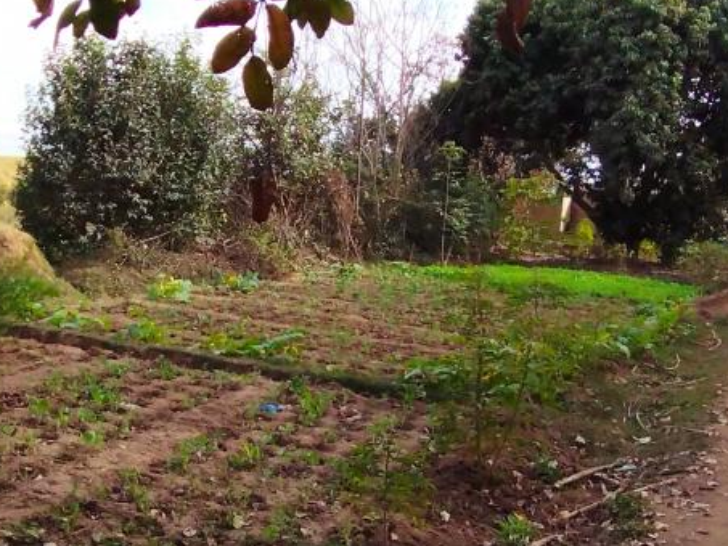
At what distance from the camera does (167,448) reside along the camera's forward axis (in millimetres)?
4464

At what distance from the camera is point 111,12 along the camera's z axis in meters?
1.96

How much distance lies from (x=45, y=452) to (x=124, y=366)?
1.78 meters

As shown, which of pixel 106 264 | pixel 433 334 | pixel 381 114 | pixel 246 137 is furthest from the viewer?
pixel 381 114

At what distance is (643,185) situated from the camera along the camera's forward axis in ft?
59.5

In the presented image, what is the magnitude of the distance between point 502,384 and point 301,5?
3.20m

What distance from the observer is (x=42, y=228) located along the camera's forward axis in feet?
33.8

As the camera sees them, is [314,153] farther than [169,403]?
Yes

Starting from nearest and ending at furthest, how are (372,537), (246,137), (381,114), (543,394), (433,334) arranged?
(372,537)
(543,394)
(433,334)
(246,137)
(381,114)

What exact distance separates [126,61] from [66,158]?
1.41 metres

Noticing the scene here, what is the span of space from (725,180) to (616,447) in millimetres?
13702

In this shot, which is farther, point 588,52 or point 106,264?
point 588,52

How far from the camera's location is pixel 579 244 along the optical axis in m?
20.1

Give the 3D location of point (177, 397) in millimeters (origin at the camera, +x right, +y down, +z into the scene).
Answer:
(-1104, 738, 5432)

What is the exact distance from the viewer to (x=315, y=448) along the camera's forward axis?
186 inches

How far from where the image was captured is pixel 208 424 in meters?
4.95

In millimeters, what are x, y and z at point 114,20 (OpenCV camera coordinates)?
(-529, -537, 1954)

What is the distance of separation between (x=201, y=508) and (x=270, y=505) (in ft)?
0.99

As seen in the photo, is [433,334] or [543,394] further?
[433,334]

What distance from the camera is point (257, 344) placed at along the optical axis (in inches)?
272

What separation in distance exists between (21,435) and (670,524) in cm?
307

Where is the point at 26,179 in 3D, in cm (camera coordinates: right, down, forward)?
(-385, -108, 1038)

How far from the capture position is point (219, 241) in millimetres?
12146
